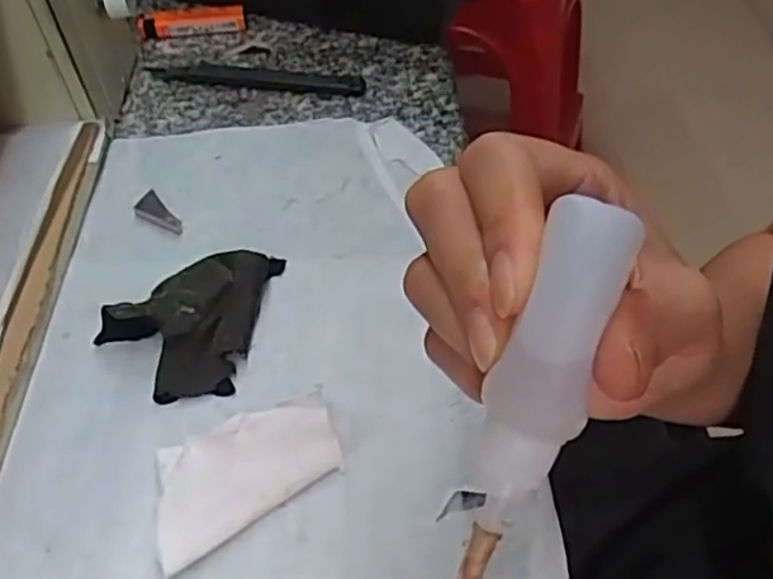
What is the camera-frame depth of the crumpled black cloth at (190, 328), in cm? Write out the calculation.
Opposite edges: (95, 344), (284, 261)
Physical size across the view ≈ 9.8 cm
Size in the image = √((284 - 95)² + (344 - 261)²) = 206 px
Focal length ≈ 740 px
Distance = focal length × physical size / size in the image = 740 × 9.8 / 206 = 35.2 cm
